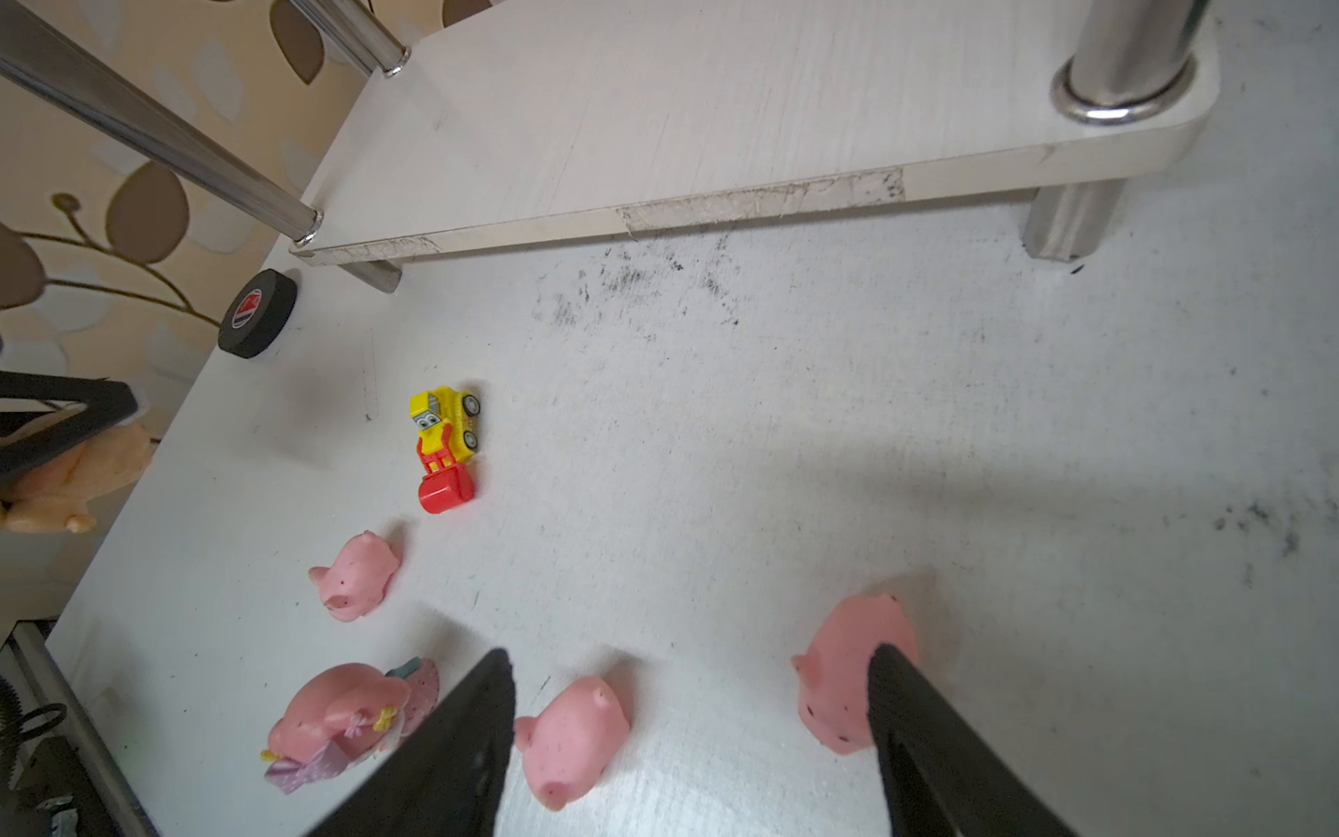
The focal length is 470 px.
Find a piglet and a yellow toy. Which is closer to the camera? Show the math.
Piglet: at (569, 742), depth ≈ 18.1 cm
Yellow toy: at (443, 411), depth ≈ 27.7 cm
Depths: 18.1 < 27.7
Closer: piglet
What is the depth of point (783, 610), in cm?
18.5
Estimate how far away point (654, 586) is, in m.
0.211
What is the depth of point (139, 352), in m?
0.541
